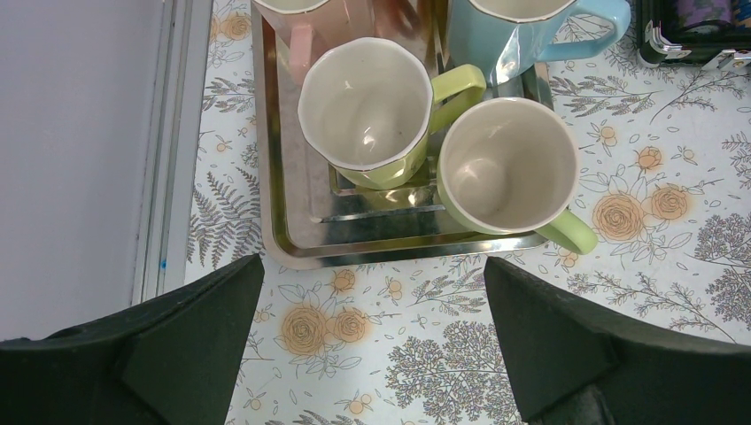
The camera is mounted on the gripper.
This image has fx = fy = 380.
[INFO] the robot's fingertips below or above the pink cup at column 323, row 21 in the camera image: below
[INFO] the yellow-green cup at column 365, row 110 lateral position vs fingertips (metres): left by 0.008
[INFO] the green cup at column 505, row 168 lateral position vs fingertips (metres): right by 0.109
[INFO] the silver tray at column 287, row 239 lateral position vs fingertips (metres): left by 0.078
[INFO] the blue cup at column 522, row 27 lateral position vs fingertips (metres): right by 0.090
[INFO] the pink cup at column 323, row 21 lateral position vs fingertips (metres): left by 0.034
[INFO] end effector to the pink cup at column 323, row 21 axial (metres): 0.181
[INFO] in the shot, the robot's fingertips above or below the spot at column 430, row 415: above
